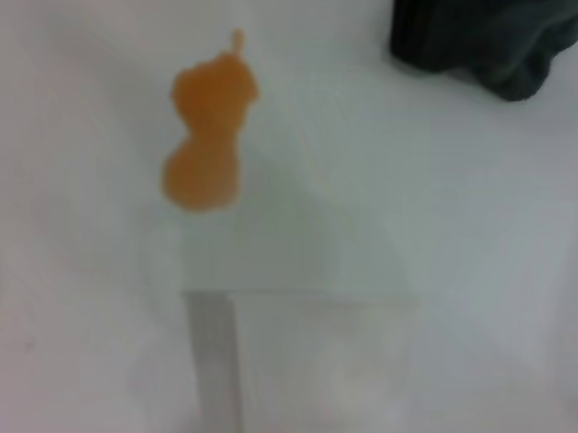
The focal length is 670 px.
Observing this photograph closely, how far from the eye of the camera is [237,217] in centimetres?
28.9

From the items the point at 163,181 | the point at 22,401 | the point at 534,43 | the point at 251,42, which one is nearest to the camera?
the point at 22,401

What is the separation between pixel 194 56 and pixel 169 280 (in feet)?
0.335

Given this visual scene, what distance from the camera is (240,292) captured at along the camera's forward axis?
0.281 metres

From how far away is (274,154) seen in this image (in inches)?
11.97

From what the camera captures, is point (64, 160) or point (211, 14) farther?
point (211, 14)

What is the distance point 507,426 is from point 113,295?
0.194 metres

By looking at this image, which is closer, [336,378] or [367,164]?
[336,378]

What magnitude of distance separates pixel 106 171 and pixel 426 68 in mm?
171

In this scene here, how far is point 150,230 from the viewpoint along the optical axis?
272 mm

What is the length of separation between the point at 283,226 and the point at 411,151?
0.275 ft

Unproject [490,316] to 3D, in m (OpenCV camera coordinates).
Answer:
(0.099, 0.049, 0.331)

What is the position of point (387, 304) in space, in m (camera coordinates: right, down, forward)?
(0.046, 0.041, 0.309)

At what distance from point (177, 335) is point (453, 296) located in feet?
0.452

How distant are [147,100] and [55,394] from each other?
124mm

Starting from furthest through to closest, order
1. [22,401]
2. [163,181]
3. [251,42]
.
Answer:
[251,42] > [163,181] > [22,401]

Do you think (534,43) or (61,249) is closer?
(61,249)

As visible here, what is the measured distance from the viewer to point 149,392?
25.6cm

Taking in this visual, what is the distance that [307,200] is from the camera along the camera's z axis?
0.305 m

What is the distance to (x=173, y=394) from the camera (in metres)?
0.260

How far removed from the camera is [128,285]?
263 millimetres

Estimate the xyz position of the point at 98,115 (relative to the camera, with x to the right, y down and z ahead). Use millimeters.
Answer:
(-78, -41, 275)

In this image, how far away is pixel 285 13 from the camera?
0.325 m
